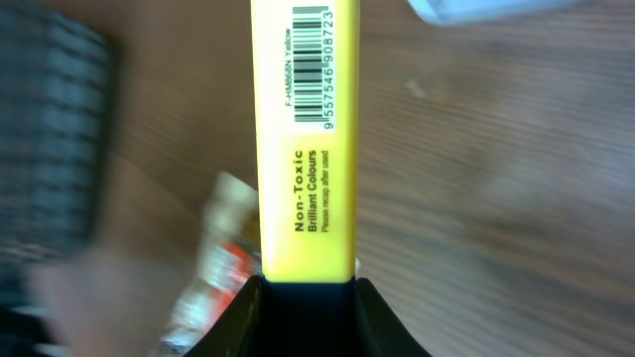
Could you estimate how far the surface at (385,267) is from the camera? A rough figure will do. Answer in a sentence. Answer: The distance between the lens and the surface at (385,267) is 22 centimetres.
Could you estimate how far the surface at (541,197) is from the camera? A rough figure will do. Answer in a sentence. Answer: The distance between the lens and the surface at (541,197) is 17 centimetres.
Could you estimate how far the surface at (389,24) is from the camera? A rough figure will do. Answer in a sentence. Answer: The distance between the lens and the surface at (389,24) is 22 centimetres.
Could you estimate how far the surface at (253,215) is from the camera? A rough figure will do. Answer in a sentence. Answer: The distance between the lens and the surface at (253,215) is 28 centimetres.
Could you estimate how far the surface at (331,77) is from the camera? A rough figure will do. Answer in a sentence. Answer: The distance between the lens and the surface at (331,77) is 7 centimetres.
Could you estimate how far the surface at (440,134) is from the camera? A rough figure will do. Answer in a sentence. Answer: The distance between the lens and the surface at (440,134) is 20 centimetres.
